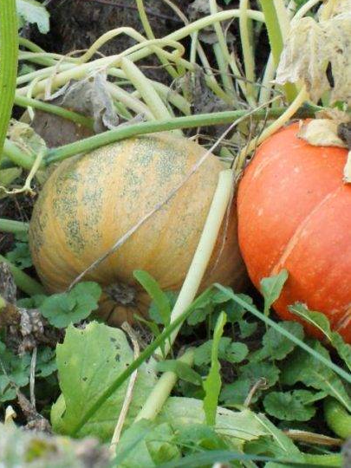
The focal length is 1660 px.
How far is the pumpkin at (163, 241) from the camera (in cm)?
173.6
